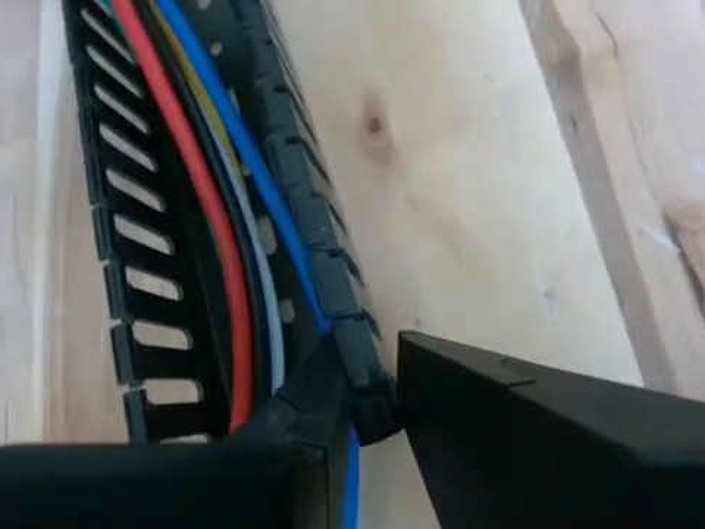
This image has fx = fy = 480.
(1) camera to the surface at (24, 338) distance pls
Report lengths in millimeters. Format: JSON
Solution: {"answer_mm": 157}
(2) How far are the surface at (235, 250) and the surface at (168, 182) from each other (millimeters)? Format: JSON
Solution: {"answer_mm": 38}
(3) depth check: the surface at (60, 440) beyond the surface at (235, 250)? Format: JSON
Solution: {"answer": true}
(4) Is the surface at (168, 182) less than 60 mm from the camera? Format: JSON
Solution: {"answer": false}
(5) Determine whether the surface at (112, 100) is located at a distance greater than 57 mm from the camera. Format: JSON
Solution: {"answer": true}
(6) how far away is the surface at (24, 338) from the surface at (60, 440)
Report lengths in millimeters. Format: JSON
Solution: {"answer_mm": 38}
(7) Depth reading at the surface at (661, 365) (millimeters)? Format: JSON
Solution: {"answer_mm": 119}
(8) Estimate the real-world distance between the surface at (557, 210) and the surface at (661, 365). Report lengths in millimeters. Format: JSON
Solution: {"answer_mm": 46}
